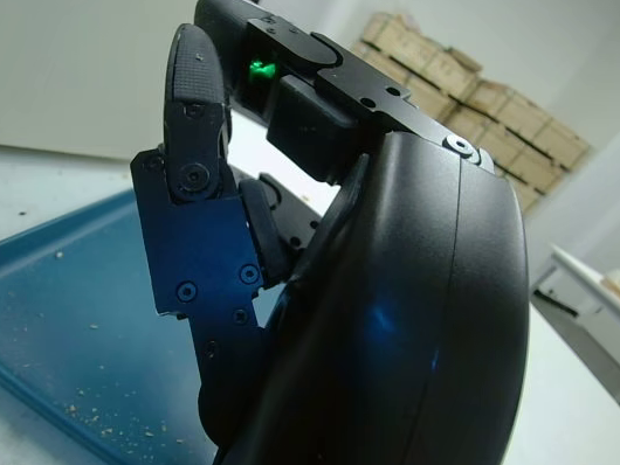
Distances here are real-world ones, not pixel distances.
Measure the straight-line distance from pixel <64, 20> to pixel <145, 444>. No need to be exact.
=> Around 8 inches
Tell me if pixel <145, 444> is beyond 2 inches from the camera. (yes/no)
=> Yes
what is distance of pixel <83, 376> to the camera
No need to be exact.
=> Around 5 inches
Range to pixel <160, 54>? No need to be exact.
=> Around 9 inches
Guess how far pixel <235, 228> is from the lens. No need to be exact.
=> Around 3 inches
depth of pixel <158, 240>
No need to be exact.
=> Around 3 inches
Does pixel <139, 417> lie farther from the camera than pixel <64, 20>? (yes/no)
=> No
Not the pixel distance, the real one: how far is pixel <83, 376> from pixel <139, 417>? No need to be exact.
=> Around 1 inch
